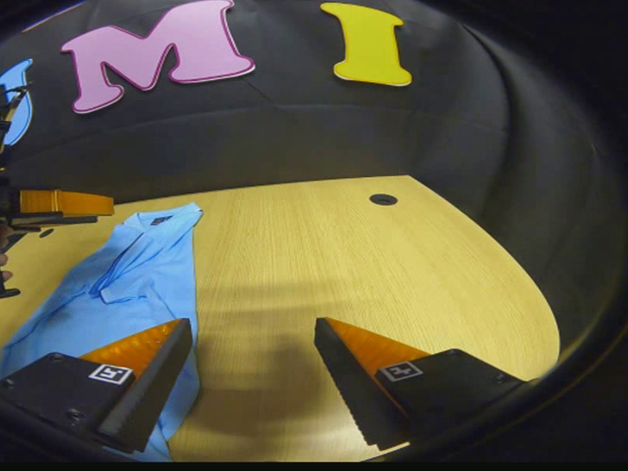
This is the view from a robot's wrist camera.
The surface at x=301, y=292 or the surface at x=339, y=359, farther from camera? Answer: The surface at x=301, y=292
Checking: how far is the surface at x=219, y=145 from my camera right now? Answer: 47.7 cm
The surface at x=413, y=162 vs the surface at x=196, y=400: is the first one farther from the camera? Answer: Yes
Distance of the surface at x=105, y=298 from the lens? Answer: 25.8 cm
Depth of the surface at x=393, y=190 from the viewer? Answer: 59.8 cm
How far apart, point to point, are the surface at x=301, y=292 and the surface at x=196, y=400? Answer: 19.9 cm
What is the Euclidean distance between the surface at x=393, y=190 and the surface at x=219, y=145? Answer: 42.8 cm
